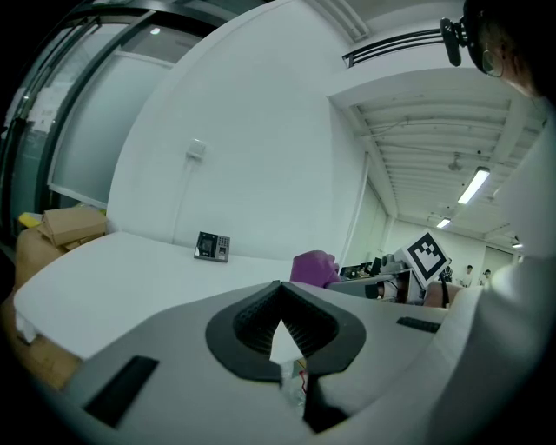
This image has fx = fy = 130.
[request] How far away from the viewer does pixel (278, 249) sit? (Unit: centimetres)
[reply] About 103.4 centimetres from the camera.
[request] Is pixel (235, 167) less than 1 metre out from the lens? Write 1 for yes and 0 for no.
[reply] 1
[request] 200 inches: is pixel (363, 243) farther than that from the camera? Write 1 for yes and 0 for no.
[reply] 0
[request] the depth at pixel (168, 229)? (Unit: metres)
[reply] I'd estimate 0.564 metres.
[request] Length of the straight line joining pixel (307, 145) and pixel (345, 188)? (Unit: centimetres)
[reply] Roughly 79.5 centimetres in a straight line.
